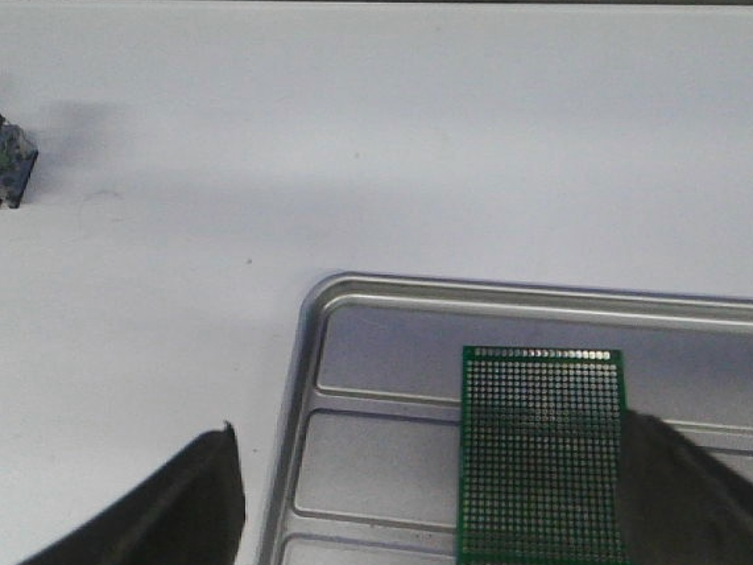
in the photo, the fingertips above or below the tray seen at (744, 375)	Below.
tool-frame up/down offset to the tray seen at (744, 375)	Down 4.3 cm.
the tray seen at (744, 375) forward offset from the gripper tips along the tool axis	12.0 cm.
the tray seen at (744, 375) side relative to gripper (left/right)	Right.
